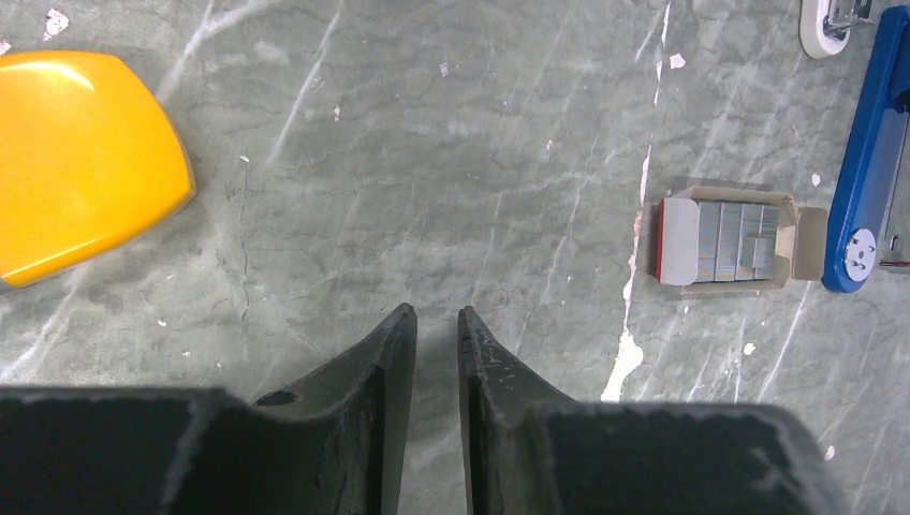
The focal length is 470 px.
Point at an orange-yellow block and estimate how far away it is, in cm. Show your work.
Pixel: (96, 172)
Edge pixels: (97, 54), (97, 253)
Size in pixels = 253 − 54 = 199 px
Physical size ≈ 4.3 cm
Distance = focal length × physical size / size in pixels = 470 × 4.3 / 199 = 10.2 cm
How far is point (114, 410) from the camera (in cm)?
3.3
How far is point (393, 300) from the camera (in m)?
0.15
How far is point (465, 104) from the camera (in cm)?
15.4
